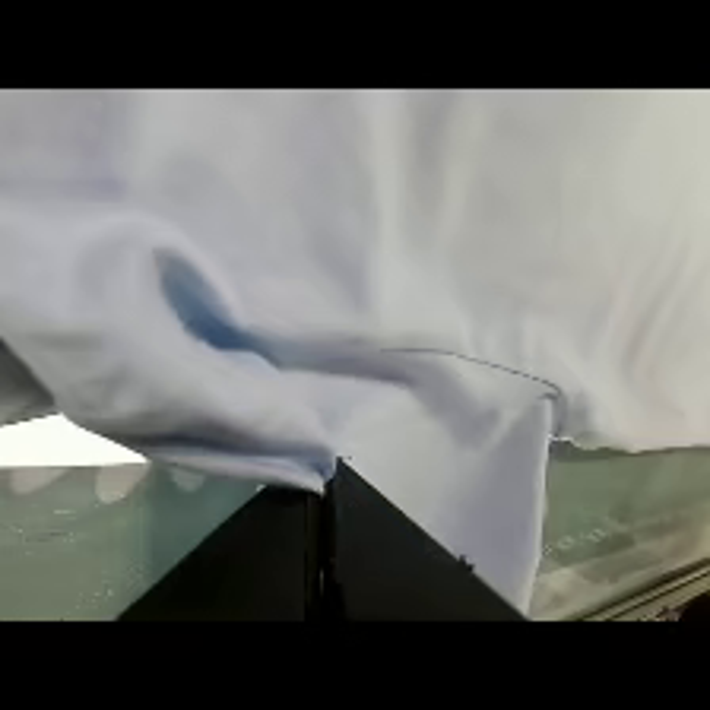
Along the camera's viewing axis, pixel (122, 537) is 176 mm out.
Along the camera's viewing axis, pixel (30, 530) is 159 mm out.
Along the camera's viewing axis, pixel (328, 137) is 157 mm out.
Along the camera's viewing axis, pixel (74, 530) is 166 mm out.
